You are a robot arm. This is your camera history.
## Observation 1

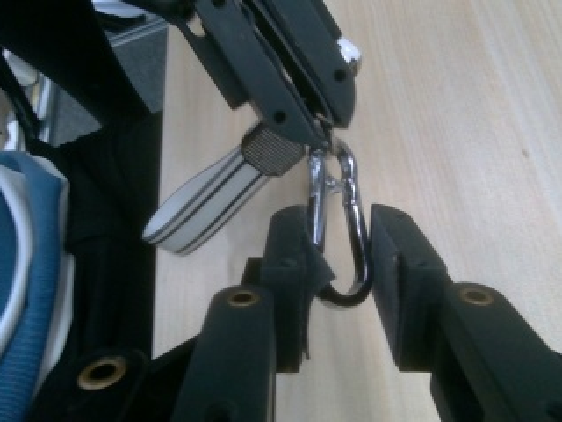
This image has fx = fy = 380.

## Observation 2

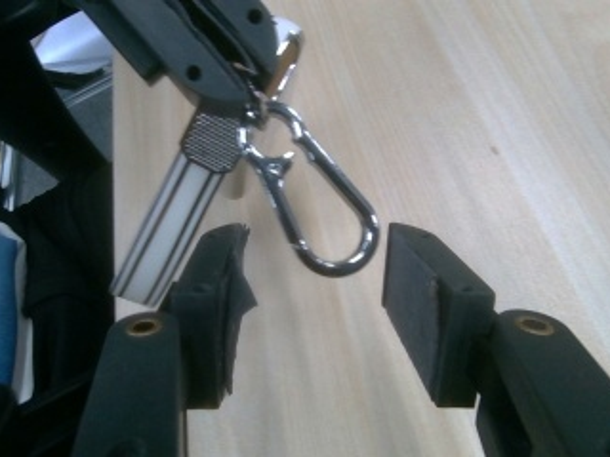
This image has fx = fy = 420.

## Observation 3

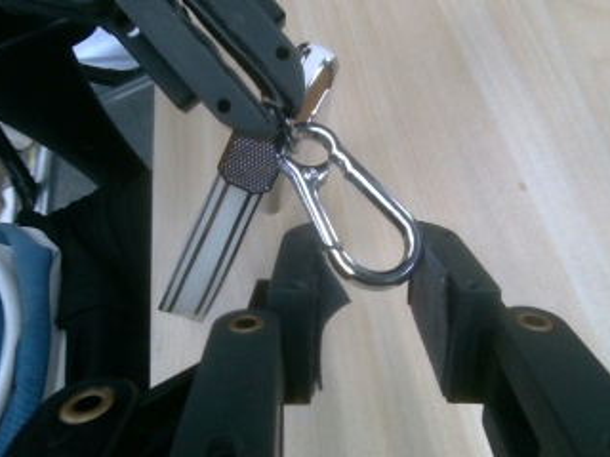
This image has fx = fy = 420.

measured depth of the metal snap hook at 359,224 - 193 mm
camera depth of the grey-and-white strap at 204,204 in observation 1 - 133 mm
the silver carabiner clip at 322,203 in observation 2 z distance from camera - 188 mm
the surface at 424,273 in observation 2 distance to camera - 80 mm
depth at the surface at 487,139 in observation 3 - 187 mm
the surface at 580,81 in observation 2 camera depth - 177 mm
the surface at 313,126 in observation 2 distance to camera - 205 mm
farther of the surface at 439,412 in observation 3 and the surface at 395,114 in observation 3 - The surface at 395,114 in observation 3
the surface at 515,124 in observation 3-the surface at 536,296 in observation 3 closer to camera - The surface at 536,296 in observation 3
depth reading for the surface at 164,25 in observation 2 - 80 mm
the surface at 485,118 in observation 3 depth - 192 mm
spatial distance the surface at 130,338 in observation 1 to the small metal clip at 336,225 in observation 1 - 158 mm
